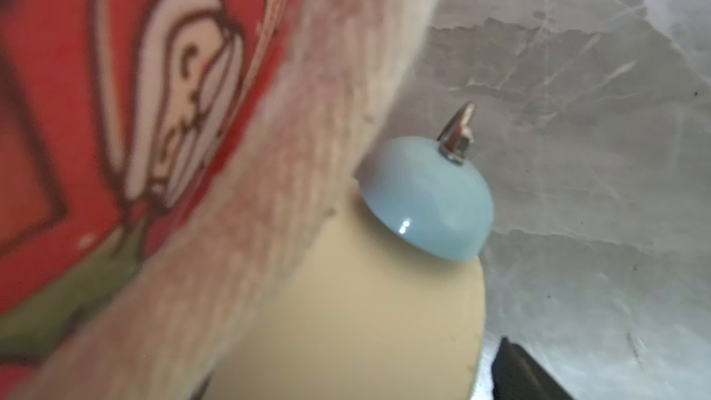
Q1. The cream alarm clock located at column 350, row 345, left or right of the fingertips, and how much?
A1. Approximately 0.3 centimetres right.

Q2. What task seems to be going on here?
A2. Handling an object on a table

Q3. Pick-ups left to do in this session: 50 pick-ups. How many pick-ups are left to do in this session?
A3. There are 50 pick-ups left to do.

Q4. Do you need to move left to be aligned with the pale blue bell located at column 428, row 205? Answer yes or no.
A4. No

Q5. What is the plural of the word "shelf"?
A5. The plural of "shelf" is "shelves".

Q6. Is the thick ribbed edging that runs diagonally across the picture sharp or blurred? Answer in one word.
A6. Blurred

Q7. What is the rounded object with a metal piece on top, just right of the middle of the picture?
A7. It is a shiny pale blue dome that looks like a bell.

